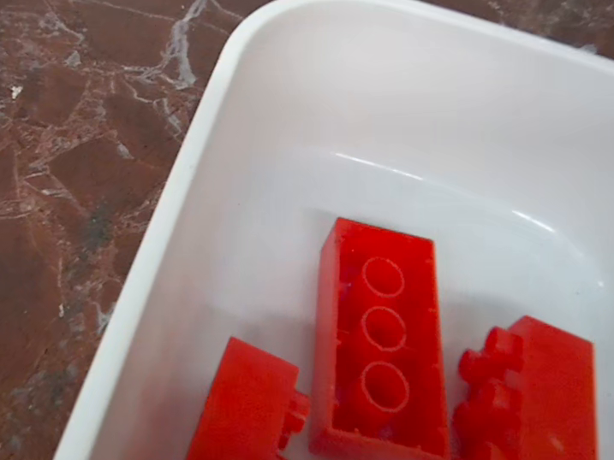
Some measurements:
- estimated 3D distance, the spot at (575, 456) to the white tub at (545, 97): 10.4 cm
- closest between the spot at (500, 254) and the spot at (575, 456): the spot at (575, 456)
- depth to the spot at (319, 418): 16.5 cm
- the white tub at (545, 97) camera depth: 20.9 cm
